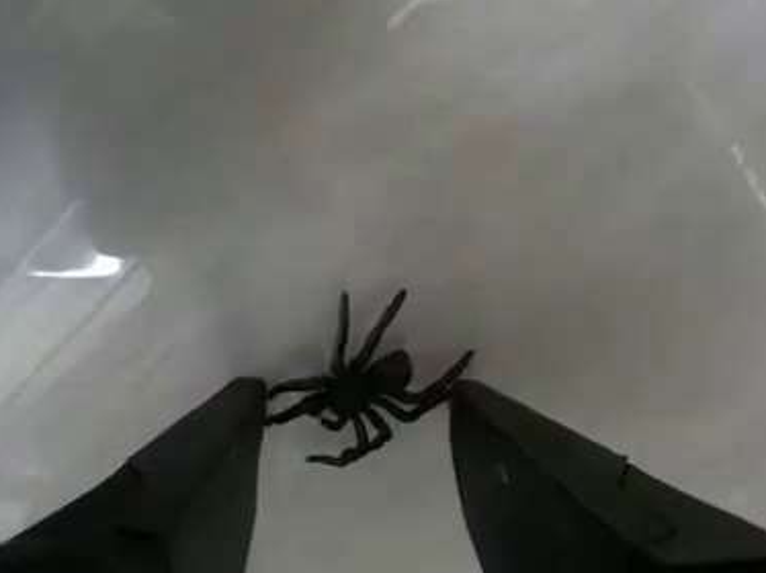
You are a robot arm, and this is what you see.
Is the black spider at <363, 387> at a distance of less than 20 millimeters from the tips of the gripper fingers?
Yes
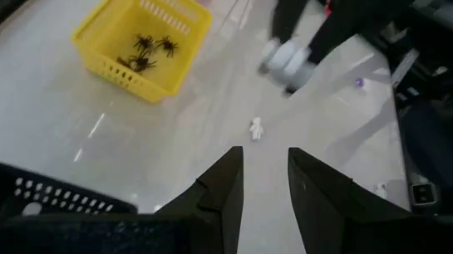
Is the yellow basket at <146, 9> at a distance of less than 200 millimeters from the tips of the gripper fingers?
No
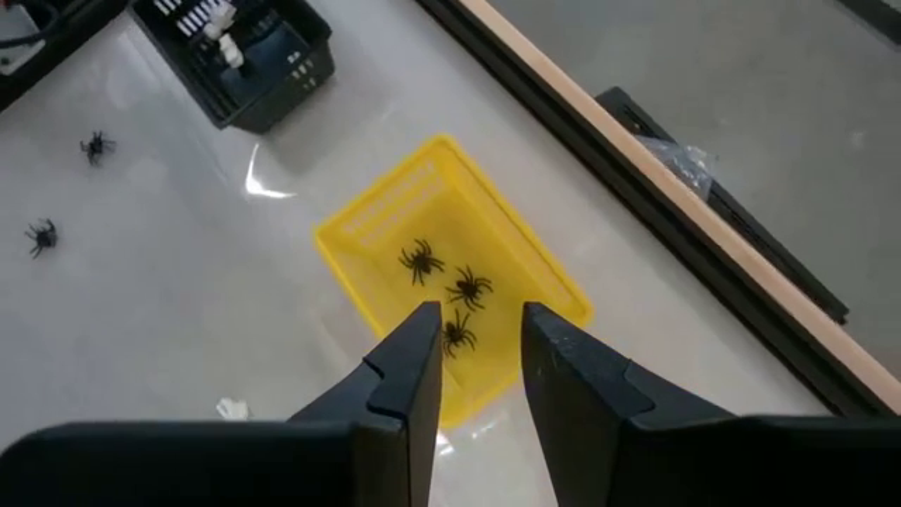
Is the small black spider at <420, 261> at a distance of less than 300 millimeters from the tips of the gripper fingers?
Yes
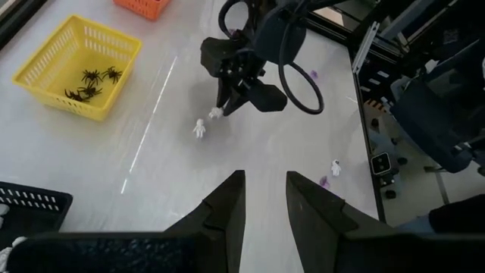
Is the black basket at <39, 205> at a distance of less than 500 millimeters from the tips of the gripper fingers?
Yes
